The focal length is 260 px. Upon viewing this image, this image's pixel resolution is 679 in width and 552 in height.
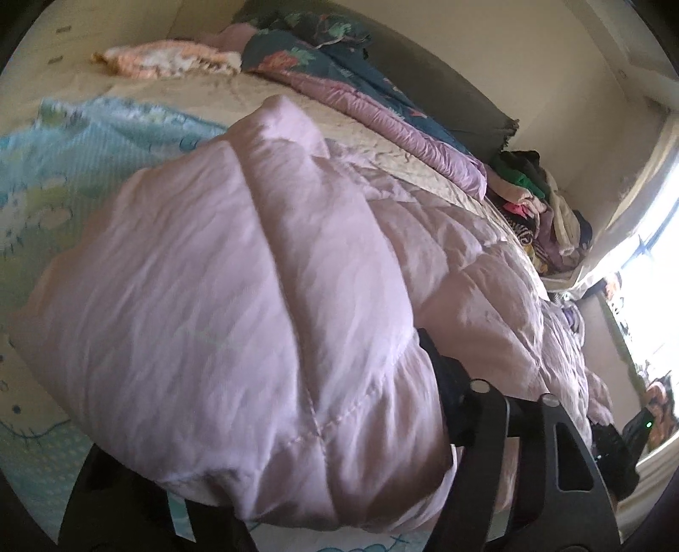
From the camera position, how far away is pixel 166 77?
1.360 ft

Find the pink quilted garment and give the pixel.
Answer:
[238,297]

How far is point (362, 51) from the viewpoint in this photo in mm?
1054

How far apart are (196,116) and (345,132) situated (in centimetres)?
45.1

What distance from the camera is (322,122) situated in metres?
0.636

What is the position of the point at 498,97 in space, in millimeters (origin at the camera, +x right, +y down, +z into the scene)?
(1267, -1371, 1442)

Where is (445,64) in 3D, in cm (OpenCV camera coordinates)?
(76.9, -148.3, 132.7)

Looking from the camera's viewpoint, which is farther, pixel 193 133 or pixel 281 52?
pixel 281 52

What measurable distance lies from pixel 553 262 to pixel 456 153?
114.3 cm

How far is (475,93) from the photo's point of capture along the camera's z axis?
1.390 metres

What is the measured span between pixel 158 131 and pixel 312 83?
2.507ft

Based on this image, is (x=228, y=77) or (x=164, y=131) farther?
(x=228, y=77)

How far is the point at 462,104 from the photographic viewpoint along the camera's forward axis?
1.406m

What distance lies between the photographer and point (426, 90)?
4.489 feet

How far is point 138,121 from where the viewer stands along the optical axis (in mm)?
243

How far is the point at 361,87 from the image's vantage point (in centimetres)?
86.2

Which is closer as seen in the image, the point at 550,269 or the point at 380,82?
the point at 380,82

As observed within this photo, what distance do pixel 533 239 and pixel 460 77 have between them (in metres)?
1.263
